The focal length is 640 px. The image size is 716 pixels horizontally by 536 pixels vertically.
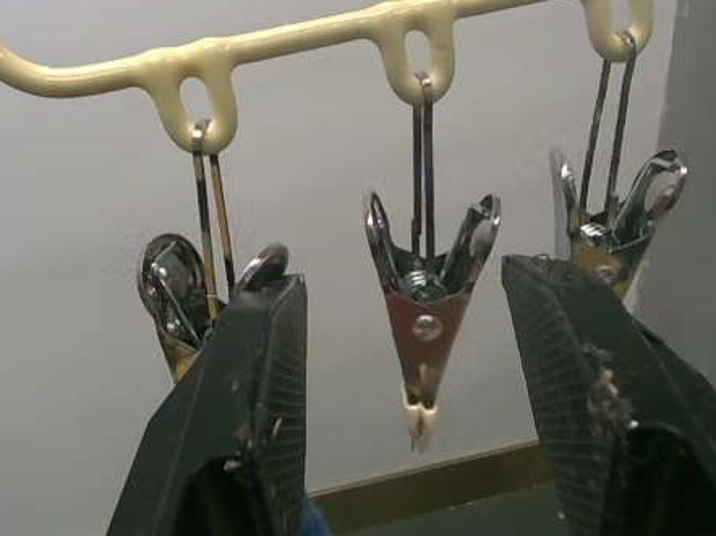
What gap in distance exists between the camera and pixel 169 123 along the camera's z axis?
0.457 feet

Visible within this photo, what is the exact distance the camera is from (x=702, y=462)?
0.06m

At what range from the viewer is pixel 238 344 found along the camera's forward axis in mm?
78

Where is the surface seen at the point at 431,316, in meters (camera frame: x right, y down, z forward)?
(0.016, 0.011, 0.140)

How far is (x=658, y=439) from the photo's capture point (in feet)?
0.21

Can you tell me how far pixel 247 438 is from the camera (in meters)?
0.07

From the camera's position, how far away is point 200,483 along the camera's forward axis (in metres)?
0.07

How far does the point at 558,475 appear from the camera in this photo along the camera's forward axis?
0.266 ft

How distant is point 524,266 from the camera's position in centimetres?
10.4

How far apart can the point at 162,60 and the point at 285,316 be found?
0.07 metres

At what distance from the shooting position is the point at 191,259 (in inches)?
5.89

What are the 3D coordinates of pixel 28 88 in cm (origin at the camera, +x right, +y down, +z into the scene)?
(-7.0, -3.8, 13.4)

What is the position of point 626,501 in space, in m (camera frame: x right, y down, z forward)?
(0.028, 0.024, 0.066)
